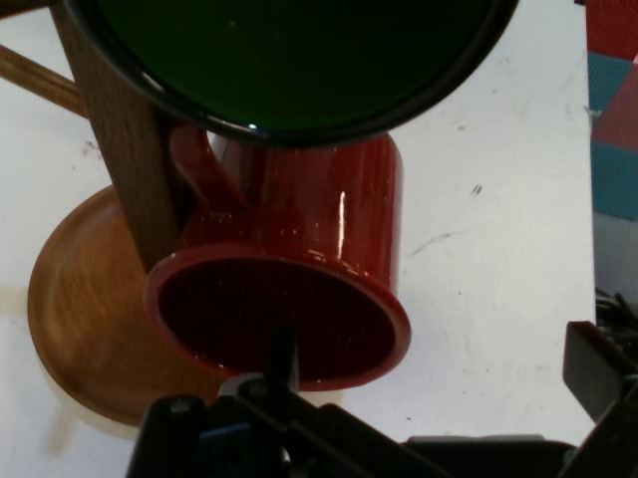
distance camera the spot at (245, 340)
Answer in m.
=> 0.268 metres
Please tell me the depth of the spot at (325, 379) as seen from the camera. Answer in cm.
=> 25.9 centimetres
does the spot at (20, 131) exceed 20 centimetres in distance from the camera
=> Yes
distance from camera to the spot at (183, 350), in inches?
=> 9.8 inches
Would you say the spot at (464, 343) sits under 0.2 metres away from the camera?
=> No
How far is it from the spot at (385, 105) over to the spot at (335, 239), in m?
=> 0.073 metres
